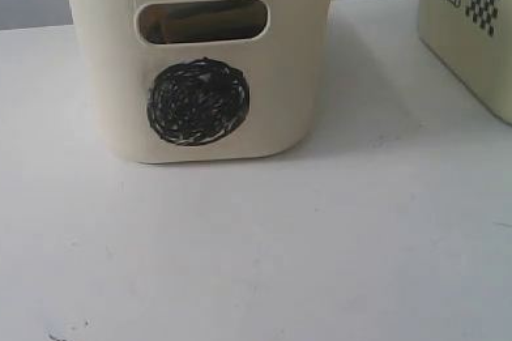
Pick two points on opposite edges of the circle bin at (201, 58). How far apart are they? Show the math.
True size ≈ 14.0 cm
Opposite edges: (82, 52), (323, 52)
Size in pixels = 323 - 82 = 241 px
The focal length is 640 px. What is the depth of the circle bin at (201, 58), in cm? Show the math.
Distance from the camera = focal length * true size / size in pixels = 640 * 14.0 / 241 = 37.2 cm
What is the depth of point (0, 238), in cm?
37.4
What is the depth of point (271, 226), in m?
0.364
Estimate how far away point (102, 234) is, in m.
0.371
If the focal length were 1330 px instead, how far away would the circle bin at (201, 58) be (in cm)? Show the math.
Distance from the camera = focal length * true size / size in pixels = 1330 * 14.0 / 241 = 77.3 cm
